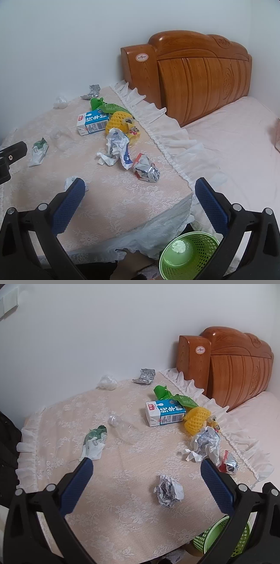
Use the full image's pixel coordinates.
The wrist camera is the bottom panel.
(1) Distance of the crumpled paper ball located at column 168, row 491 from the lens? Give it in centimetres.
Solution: It's 21.8 cm away.
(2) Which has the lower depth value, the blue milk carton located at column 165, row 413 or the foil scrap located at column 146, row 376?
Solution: Looks like the blue milk carton.
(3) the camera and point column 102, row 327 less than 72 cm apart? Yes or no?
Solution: Yes.
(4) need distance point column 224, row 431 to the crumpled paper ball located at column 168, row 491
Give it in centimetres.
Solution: It's about 26.1 cm.
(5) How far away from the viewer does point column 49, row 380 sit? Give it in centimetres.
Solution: Estimated at 40.7 cm.
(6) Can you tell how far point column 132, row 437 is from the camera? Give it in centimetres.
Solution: About 36.0 cm from the camera.
